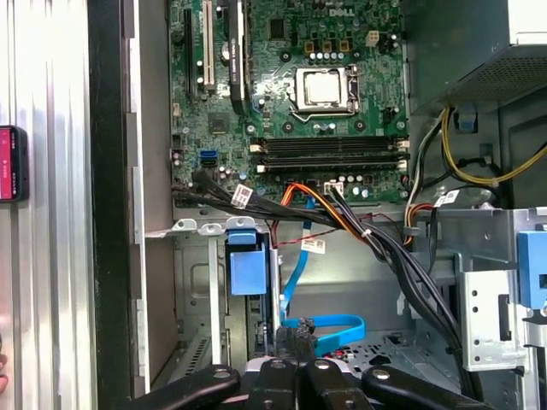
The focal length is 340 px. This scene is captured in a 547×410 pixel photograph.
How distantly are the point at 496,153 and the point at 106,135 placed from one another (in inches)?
14.97

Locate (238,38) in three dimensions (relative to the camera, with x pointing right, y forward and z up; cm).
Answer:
(-2.8, 28.1, 14.4)

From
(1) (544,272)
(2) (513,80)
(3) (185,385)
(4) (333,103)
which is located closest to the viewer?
(3) (185,385)

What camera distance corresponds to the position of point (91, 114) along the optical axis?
188 millimetres

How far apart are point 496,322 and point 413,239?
13.2 centimetres

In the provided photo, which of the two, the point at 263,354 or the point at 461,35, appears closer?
the point at 263,354

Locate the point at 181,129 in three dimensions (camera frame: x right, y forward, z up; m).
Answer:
(-0.092, 0.345, 0.082)

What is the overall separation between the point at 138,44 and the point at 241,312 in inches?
6.77

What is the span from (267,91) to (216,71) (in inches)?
2.21

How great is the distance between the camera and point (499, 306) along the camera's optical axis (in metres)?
0.205

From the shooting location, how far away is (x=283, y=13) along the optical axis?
1.154 ft

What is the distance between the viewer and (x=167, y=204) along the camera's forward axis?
1.077 feet

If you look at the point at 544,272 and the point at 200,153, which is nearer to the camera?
the point at 544,272

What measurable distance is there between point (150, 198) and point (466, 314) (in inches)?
9.55

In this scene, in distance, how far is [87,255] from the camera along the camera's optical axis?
1.175ft

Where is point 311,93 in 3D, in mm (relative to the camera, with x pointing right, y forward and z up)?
(40, 346, 119)

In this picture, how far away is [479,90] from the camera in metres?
0.296

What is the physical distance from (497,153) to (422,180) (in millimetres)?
96

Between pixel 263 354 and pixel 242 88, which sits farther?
pixel 242 88

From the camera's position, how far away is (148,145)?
280 millimetres

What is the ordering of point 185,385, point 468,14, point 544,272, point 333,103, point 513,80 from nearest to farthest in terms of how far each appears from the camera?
point 185,385 < point 544,272 < point 468,14 < point 513,80 < point 333,103

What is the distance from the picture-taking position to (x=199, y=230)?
8.22 inches

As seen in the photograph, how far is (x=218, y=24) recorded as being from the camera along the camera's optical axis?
346 mm
